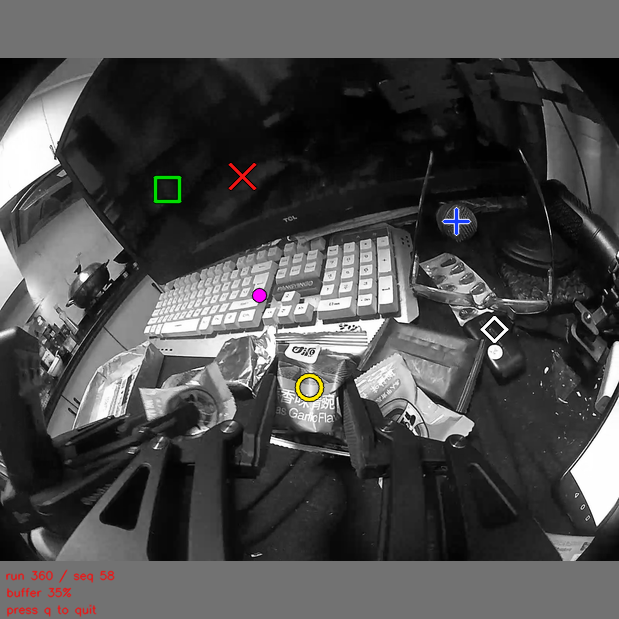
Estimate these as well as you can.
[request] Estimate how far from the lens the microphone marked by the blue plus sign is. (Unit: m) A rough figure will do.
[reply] Around 0.22 m.
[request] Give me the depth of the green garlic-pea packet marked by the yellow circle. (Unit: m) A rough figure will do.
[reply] Around 0.11 m.
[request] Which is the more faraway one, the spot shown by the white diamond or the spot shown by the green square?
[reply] The spot shown by the green square.
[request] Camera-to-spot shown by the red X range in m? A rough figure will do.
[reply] Around 0.25 m.
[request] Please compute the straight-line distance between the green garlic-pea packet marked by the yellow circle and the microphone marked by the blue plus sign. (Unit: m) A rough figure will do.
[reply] Around 0.25 m.
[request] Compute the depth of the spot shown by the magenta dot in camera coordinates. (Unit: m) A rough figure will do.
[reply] Around 0.27 m.
